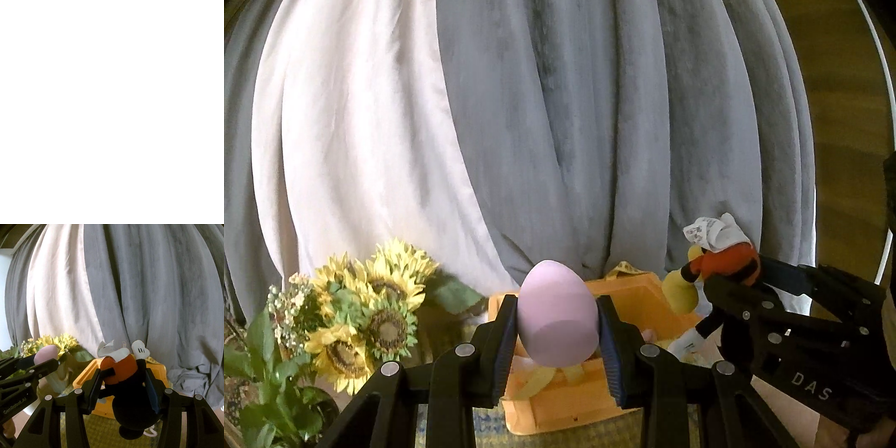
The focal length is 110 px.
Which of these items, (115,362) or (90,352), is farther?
(90,352)

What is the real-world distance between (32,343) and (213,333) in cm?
66.7

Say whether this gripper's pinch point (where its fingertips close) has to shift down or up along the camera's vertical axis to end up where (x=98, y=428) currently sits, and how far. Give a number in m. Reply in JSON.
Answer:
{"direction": "down", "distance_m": 0.256}

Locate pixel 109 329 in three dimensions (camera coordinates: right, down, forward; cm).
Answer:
(-0.8, -2.4, 40.6)

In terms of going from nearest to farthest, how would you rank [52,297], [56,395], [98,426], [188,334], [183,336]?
[98,426] → [188,334] → [183,336] → [56,395] → [52,297]

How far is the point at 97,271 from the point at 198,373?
24.02 inches

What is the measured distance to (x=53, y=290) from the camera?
0.45m

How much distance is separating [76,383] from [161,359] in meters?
0.33

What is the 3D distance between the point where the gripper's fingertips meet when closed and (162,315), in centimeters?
26.8

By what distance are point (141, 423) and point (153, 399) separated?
0.139 feet

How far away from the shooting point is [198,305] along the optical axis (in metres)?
0.25

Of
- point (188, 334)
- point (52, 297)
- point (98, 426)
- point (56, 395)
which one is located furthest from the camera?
point (52, 297)

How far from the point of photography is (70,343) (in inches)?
16.01

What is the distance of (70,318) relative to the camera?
0.45 metres

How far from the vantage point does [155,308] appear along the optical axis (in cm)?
32.2

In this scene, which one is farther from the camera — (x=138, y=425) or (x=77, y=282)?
(x=77, y=282)

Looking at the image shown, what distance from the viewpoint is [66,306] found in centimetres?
44.7

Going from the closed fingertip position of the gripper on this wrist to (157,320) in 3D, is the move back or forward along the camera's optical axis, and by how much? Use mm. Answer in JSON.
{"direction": "forward", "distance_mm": 206}

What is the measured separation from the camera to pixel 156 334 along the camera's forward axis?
34.9 cm

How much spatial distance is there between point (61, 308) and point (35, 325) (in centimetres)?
28.1

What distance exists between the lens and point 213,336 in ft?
0.74

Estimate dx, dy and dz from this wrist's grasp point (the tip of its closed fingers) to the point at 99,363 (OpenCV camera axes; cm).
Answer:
(-6.8, 7.2, 31.2)

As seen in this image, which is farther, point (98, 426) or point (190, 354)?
point (190, 354)

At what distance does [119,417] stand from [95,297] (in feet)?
1.35

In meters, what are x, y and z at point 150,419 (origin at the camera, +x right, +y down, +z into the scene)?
(0.039, 0.090, 0.082)

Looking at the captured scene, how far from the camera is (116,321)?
37.8cm

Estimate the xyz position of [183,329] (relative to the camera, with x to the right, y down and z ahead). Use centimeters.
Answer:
(28.2, -2.9, 34.9)
